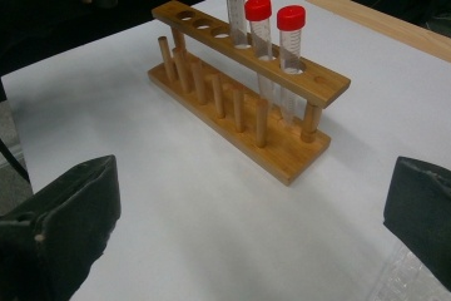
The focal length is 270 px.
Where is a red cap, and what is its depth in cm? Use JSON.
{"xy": [291, 14], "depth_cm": 19.6}
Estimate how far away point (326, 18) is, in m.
0.447
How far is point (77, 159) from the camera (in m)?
0.296
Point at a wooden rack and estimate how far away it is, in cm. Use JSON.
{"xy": [283, 147], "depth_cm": 26.8}
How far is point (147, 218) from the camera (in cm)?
24.7
